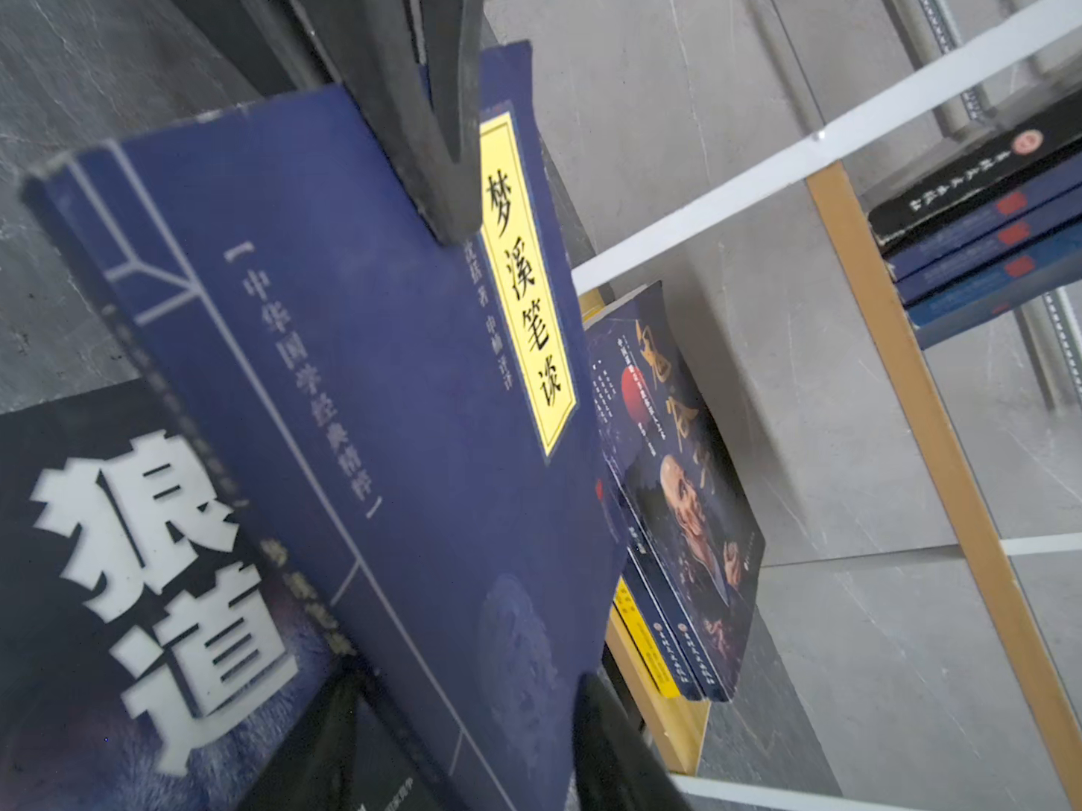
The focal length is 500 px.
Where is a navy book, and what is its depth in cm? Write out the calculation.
Pixel: (663, 443)
Endpoints: (602, 312), (743, 655)
Size in the image = sqrt((743 - 602)**2 + (655 - 312)**2) = 371 px
Real size ~ 20.9 cm
Distance = focal length * real size / size in the image = 500 * 20.9 / 371 = 28.2 cm
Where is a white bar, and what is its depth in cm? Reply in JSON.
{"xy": [926, 96], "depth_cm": 15.5}
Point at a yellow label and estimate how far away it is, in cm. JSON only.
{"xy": [509, 226], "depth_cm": 14.7}
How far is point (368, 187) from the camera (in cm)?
8.5
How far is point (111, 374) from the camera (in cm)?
18.0
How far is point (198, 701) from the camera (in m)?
0.157
